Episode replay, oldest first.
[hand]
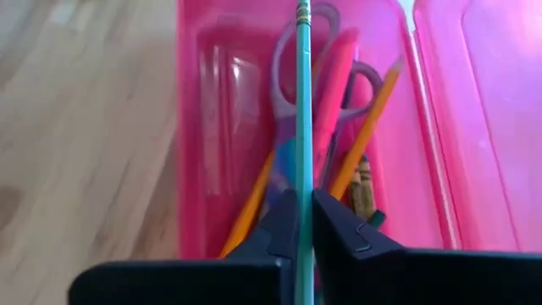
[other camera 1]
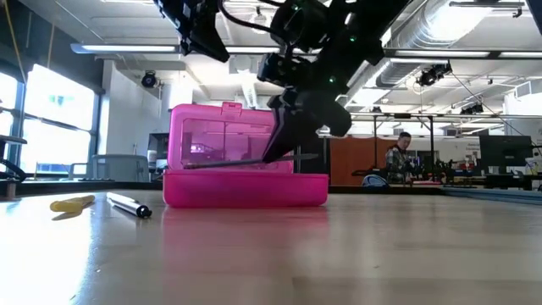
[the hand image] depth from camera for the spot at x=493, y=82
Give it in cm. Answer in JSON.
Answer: {"estimate_cm": 24.3}
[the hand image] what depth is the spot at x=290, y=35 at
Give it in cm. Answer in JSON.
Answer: {"estimate_cm": 17.0}
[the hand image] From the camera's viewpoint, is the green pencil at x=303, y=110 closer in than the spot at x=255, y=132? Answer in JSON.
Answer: {"estimate": true}
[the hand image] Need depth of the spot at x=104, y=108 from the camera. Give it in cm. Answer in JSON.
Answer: {"estimate_cm": 15.3}
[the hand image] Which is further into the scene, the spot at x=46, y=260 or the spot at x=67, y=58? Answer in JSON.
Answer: {"estimate": "spot at x=67, y=58"}
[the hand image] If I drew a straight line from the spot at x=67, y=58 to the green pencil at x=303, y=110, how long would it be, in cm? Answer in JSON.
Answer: {"estimate_cm": 14.1}
